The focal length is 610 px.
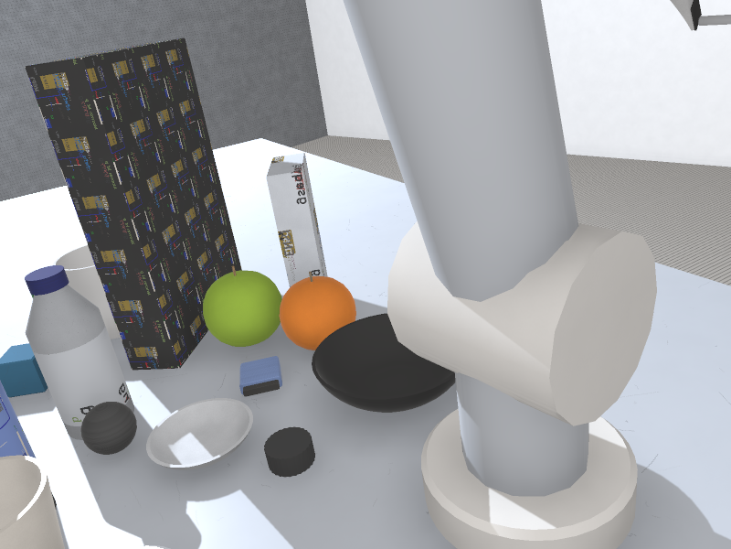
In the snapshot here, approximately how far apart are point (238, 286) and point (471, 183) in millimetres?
386

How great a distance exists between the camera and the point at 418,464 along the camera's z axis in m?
0.446

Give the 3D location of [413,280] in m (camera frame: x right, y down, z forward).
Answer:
(0.027, 0.003, 0.340)

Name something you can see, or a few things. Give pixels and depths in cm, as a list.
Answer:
- bowl [376, 369]: 56.1 cm
- cap [290, 451]: 45.3 cm
- box [142, 189]: 57.1 cm
- bottle [72, 349]: 49.9 cm

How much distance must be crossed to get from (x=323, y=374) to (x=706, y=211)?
2.463m

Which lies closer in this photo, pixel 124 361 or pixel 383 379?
pixel 383 379

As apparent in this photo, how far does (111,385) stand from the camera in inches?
20.87

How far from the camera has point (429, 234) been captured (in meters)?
0.302

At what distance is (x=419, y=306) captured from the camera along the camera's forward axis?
0.338 metres

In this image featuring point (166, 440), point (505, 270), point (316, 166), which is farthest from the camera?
point (316, 166)

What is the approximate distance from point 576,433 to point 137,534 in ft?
0.989

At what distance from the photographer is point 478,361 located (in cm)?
31.8

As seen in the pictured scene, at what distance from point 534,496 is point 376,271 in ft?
1.451

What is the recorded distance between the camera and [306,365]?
1.940ft

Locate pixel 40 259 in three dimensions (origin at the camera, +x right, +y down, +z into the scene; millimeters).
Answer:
(-537, -25, 1008)

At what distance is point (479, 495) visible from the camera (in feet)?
1.197

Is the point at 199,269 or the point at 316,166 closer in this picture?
the point at 199,269

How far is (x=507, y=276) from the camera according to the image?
291 millimetres
